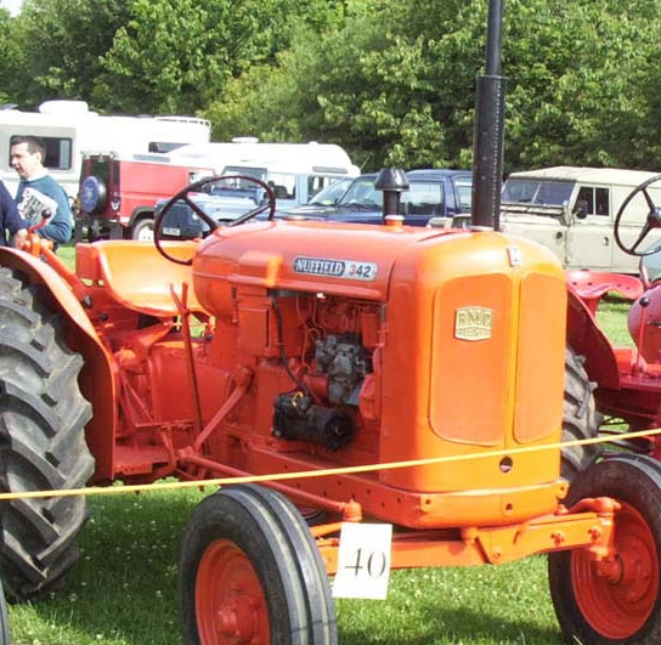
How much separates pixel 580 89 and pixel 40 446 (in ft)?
80.6

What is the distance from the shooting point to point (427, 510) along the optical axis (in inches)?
151

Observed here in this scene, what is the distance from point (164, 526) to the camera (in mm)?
5900

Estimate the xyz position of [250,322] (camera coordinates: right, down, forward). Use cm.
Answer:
(-27, 0, 453)

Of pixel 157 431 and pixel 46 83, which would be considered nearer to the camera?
pixel 157 431

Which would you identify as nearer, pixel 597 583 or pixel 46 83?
pixel 597 583

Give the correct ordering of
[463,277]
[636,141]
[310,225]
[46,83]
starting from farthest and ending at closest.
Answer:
[46,83] → [636,141] → [310,225] → [463,277]

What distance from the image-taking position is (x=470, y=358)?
12.7ft

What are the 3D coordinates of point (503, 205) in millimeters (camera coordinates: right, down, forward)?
(2444, -1647, 18755)

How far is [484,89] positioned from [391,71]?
965 inches

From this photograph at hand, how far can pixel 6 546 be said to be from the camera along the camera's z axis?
14.7 ft

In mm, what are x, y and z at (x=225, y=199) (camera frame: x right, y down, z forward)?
(-1763, -2058, 22179)

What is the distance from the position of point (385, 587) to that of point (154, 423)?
5.66 feet

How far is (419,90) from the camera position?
28921mm

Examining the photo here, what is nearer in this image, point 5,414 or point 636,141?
point 5,414

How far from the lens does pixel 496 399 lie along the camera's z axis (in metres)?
3.92

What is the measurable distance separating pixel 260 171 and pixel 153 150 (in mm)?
5310

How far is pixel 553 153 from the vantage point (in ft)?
90.5

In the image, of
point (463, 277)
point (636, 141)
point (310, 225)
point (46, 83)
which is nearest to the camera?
point (463, 277)

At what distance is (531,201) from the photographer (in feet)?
62.8

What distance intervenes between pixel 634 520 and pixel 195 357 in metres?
1.79

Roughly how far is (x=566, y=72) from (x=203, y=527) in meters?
25.5

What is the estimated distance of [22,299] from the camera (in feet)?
16.1
